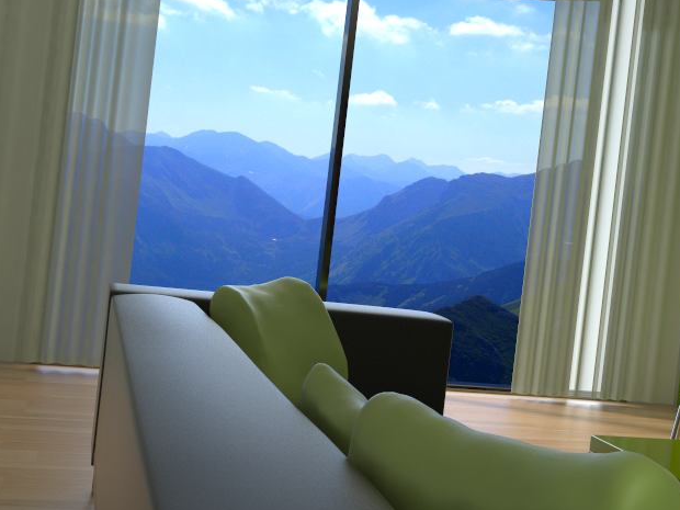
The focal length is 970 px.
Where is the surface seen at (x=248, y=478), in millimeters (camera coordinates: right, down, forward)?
(-89, 217, 956)

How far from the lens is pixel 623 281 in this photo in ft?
18.2

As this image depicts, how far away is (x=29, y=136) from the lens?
467cm

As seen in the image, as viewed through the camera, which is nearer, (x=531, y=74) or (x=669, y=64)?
(x=669, y=64)

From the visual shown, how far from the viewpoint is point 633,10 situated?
5.41 metres

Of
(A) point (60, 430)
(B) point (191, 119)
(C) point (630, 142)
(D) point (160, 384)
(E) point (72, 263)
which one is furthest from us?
(B) point (191, 119)

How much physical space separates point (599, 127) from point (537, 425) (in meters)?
1.76

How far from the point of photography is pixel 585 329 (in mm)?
5464

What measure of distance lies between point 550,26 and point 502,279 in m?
2.99

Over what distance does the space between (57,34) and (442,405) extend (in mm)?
2865

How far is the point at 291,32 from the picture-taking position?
37.1 feet

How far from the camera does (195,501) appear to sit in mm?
897

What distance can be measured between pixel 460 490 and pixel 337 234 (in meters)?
10.6

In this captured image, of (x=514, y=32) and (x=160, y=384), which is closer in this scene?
(x=160, y=384)

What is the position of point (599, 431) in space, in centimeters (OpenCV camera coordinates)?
(126, 85, 471)

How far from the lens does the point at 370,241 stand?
1153cm

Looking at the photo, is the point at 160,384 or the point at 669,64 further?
the point at 669,64

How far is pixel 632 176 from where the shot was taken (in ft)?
18.0

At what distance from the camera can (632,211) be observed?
18.1 feet

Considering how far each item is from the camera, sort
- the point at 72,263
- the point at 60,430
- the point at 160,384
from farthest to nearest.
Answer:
the point at 72,263
the point at 60,430
the point at 160,384

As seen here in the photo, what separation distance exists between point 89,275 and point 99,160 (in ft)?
1.86

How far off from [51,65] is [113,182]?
0.64m

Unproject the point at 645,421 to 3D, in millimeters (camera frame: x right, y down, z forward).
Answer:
(1611, 878, 5119)
